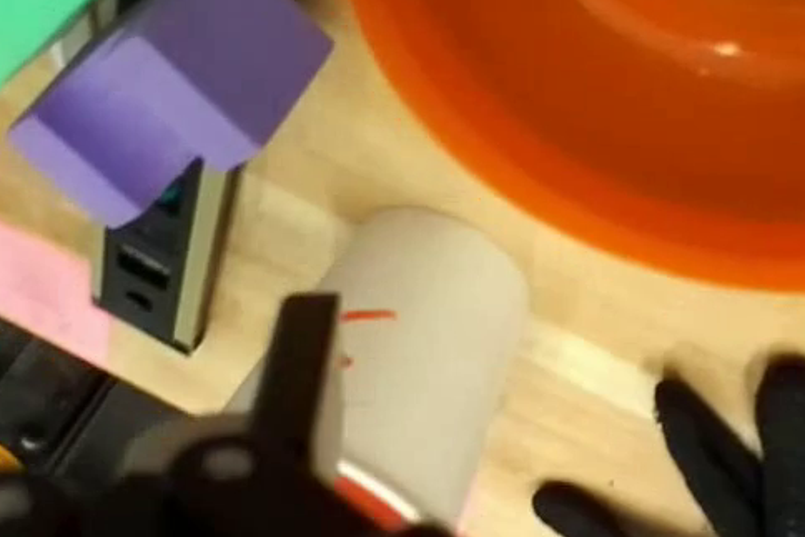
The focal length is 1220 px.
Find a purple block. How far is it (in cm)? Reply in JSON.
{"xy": [183, 88], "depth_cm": 26.7}
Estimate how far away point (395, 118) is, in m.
0.336
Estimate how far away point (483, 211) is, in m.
0.352
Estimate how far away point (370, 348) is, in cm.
31.7
